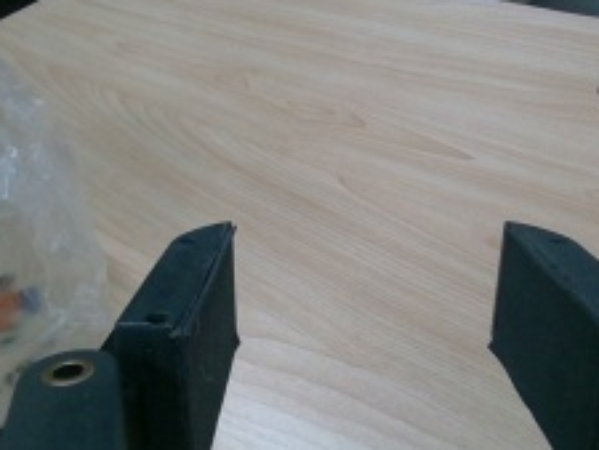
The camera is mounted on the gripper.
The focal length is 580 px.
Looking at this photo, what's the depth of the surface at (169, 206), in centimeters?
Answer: Roughly 33 centimeters from the viewpoint.
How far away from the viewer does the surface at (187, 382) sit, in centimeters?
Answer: Close to 7 centimeters.
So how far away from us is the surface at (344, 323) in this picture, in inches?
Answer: Approximately 10 inches.
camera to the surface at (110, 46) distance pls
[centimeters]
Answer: I'd estimate 49 centimeters.
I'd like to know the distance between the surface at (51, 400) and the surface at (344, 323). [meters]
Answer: Close to 0.20 meters.
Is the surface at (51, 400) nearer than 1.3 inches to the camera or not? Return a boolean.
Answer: false
